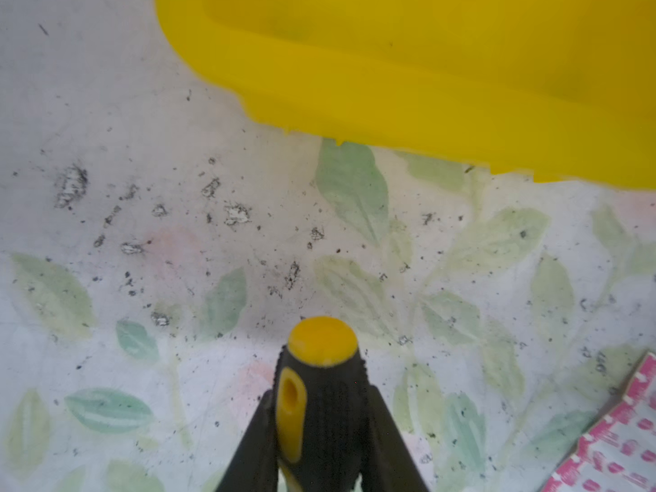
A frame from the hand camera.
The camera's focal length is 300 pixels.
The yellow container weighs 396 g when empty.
which of point (78, 210) and point (530, 454) does the camera see from farther away
=> point (530, 454)
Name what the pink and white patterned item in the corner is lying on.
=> A leaf-patterned surface
Need the farther of the bin at (484, 43) and the pink packet at (630, 452) from the camera.
=> pink packet
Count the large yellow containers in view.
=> There is one large yellow container.
Looking at this photo, what's the depth of the screwdriver at (323, 376)? Report lengths in millimeters. Just the number.
=> 67
How far from the camera would you say point (387, 432) is? Report lengths in millimeters. Just the number.
=> 68
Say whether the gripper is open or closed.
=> Closed around an object
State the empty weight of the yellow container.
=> The yellow container weighs 396 g when empty.
